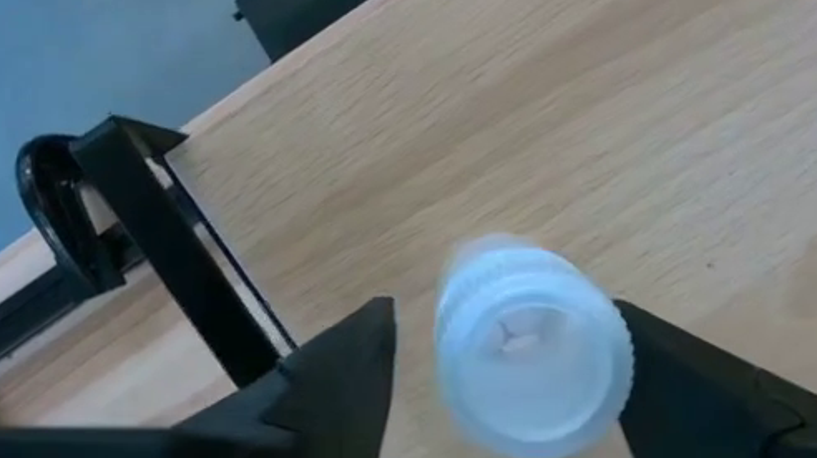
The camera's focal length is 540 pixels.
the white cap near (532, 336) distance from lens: 83 mm
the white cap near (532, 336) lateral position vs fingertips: right: 1 mm
